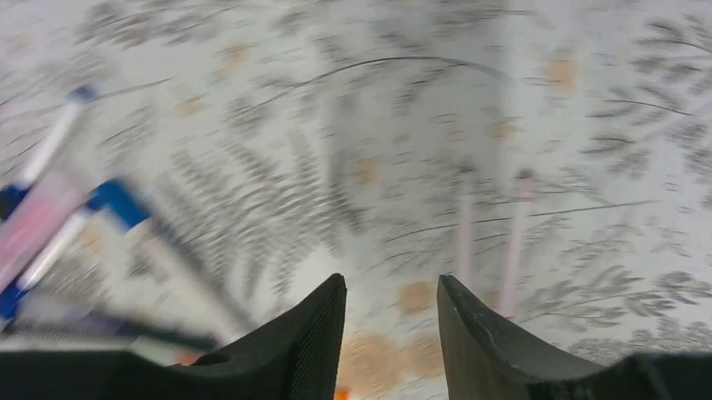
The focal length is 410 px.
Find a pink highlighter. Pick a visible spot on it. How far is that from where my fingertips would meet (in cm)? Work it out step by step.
Where the fingertips would meet: pixel (391, 284), depth ≈ 14.9 cm
Pink highlighter: pixel (57, 195), depth ≈ 25.0 cm
Ahead = object depth − fingertip depth = 25.0 − 14.9 = 10.1 cm
Right of the fingertips ≈ -20.5 cm
Down from the fingertips ≈ -4.1 cm
Total distance = √(ahead² + right² + down²) = √(10.1² + (-20.5)² + (-4.1)²) = 23.2 cm
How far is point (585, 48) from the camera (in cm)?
21.1
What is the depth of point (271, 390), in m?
0.063
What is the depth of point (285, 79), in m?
0.229
